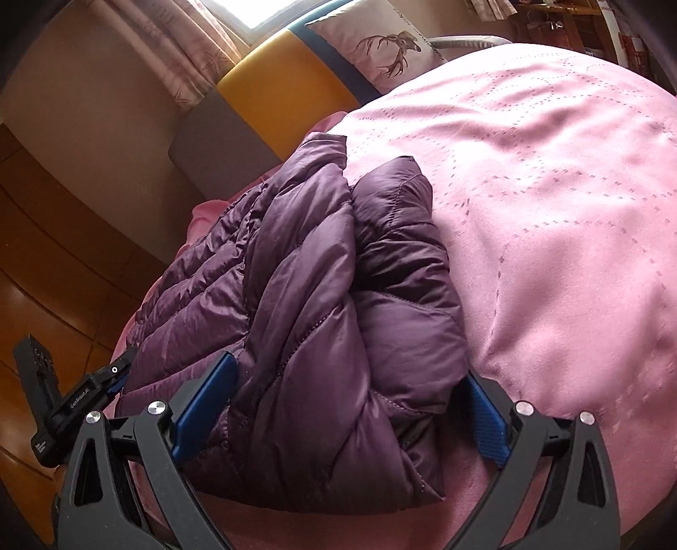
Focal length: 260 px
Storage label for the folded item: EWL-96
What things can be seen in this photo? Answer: A purple quilted garment, a pink bedspread, a cushion with a deer on it, a curtain, a window and a gripper with blue pads are in view.
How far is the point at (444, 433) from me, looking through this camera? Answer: 10.3 centimeters.
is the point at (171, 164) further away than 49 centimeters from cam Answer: Yes.
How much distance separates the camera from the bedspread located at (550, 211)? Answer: 11.9 centimeters.
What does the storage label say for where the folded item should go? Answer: The storage label says EWL-96.
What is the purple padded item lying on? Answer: On the pink bedspread.
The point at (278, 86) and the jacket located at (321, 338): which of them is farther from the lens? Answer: The point at (278, 86).
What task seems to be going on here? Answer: The gripper seems to be handling or folding a piece of clothing.
